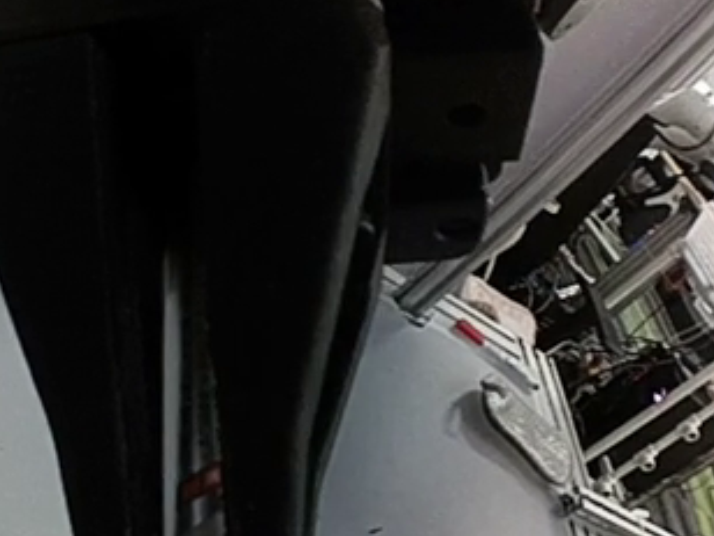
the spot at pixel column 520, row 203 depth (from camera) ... 80 centimeters
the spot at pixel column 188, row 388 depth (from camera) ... 9 centimeters
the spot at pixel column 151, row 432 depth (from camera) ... 8 centimeters
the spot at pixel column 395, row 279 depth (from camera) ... 90 centimeters
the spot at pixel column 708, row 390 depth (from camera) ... 183 centimeters
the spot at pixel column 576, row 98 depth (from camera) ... 74 centimeters
